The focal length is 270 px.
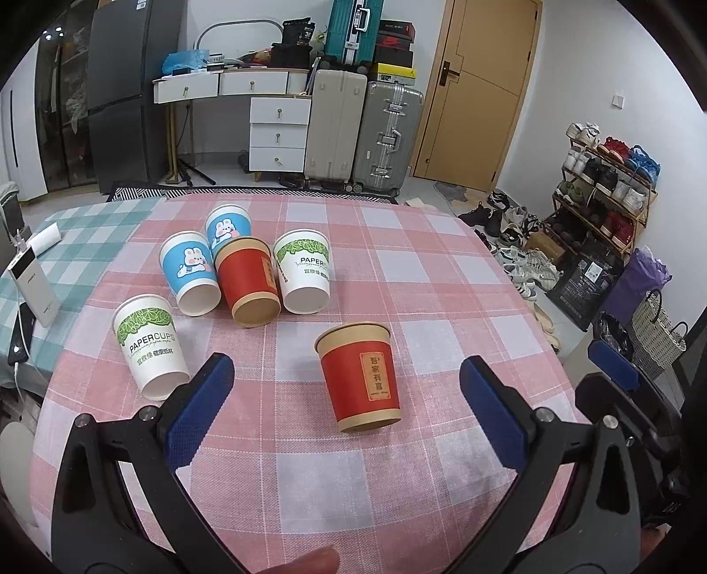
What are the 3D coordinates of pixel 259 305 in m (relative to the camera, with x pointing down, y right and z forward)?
(0.030, -0.091, 0.273)

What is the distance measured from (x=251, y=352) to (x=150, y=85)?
1.87 metres

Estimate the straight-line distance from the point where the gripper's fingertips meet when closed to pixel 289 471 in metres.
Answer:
0.15

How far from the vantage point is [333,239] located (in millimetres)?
456

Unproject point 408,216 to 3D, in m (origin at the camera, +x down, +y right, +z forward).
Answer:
(-0.133, 0.134, 0.573)

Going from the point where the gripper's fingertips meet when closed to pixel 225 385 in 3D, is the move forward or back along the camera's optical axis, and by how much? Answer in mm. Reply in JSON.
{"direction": "back", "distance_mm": 30}

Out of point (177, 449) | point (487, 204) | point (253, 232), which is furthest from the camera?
point (487, 204)

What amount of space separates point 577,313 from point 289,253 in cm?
153.3

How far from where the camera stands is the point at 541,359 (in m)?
0.32

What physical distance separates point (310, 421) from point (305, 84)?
168.6 cm

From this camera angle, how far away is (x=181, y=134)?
5.327 ft

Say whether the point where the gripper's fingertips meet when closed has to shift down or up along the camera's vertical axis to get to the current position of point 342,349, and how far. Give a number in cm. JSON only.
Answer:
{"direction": "down", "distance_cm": 2.6}

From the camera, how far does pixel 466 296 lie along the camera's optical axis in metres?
0.40

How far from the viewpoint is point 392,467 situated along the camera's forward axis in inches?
7.92

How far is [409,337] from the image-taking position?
0.32m

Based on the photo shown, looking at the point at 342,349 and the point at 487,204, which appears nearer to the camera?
the point at 342,349

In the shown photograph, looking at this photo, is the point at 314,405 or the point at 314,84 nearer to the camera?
the point at 314,405

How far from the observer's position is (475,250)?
516mm

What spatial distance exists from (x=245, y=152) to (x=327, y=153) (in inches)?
31.35

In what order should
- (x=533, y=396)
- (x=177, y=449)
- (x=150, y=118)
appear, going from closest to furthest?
(x=177, y=449) → (x=533, y=396) → (x=150, y=118)

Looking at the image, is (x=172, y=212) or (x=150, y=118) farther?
(x=150, y=118)

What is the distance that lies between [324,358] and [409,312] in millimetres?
162

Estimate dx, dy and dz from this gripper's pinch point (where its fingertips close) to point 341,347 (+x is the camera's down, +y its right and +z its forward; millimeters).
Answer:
(24, -4, 93)

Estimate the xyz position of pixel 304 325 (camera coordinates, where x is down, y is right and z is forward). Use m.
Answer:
(0.056, -0.049, 0.313)

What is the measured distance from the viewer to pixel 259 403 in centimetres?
23.2

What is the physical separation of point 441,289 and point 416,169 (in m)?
2.13

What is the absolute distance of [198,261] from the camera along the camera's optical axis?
0.919 ft
